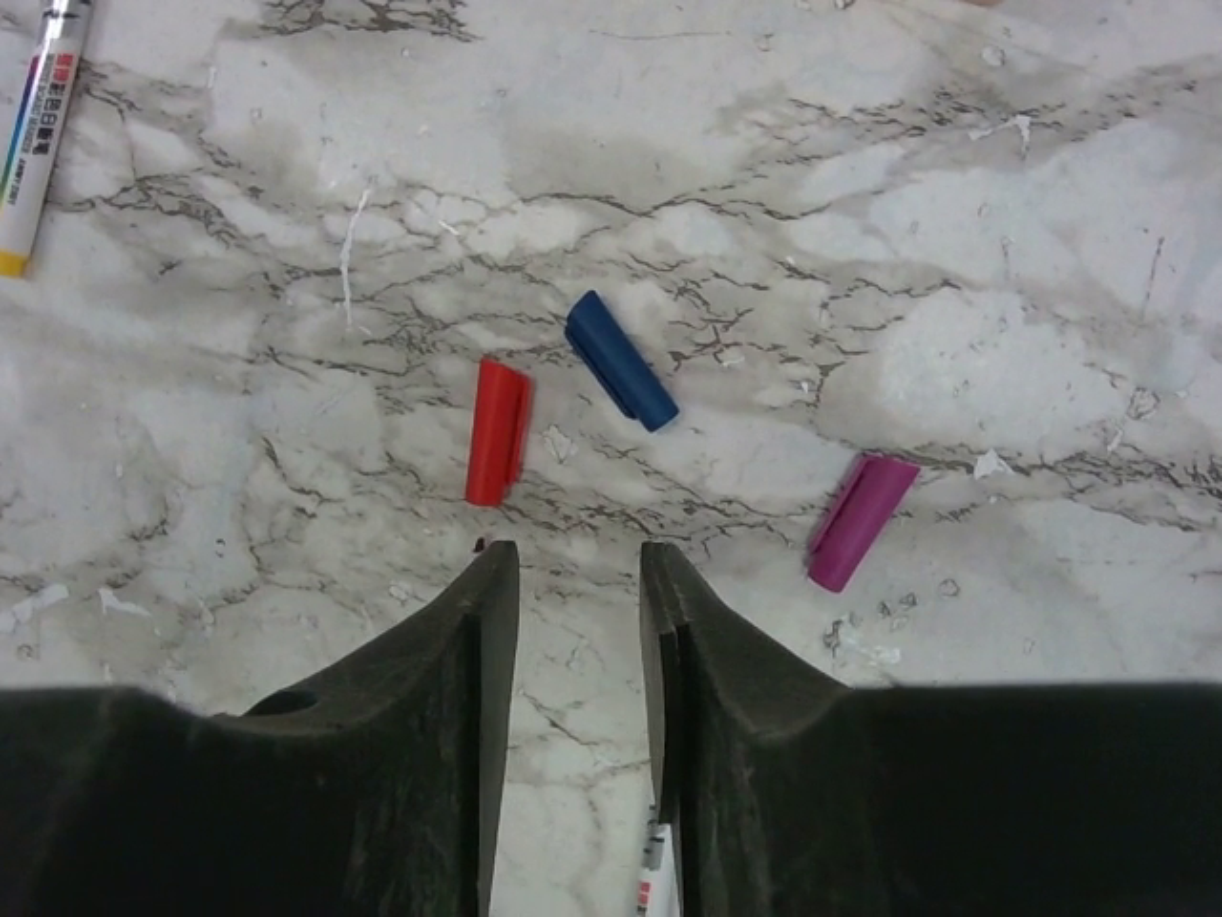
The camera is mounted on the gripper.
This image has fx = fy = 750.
point-to-point distance the blue cap seen at (596,335)–the purple plastic cap seen at (881,478) = 8.7 centimetres
the blue cap seen at (596,335)_width = 1.3 centimetres
true length of the purple plastic cap seen at (881,478) = 4.0 centimetres
the purple plastic cap seen at (881,478) measured width = 1.4 centimetres
the red cap seen at (503,402) measured width = 1.5 centimetres
the red cap seen at (503,402) tip-to-tip length = 4.0 centimetres
the blue cap seen at (596,335) longest dimension = 4.1 centimetres
